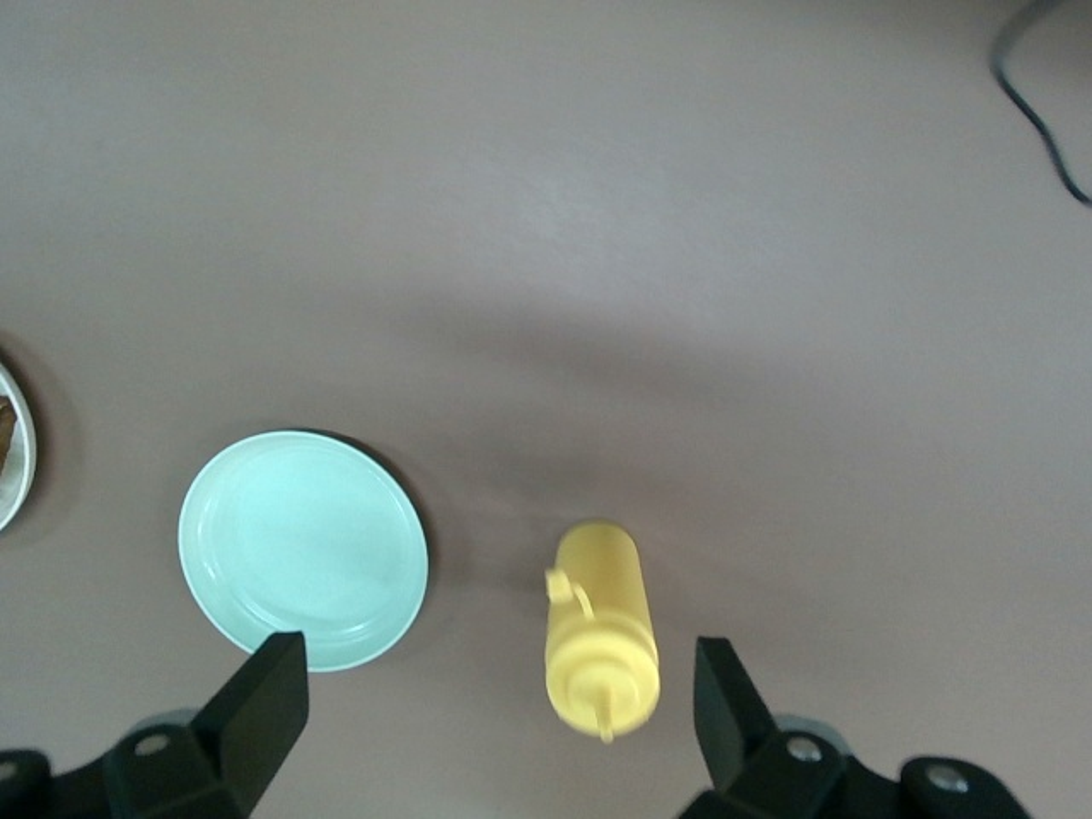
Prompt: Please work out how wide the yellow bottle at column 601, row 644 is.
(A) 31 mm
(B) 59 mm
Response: (B) 59 mm

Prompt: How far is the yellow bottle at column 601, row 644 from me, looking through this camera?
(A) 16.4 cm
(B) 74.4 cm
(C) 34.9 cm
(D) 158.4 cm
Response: (C) 34.9 cm

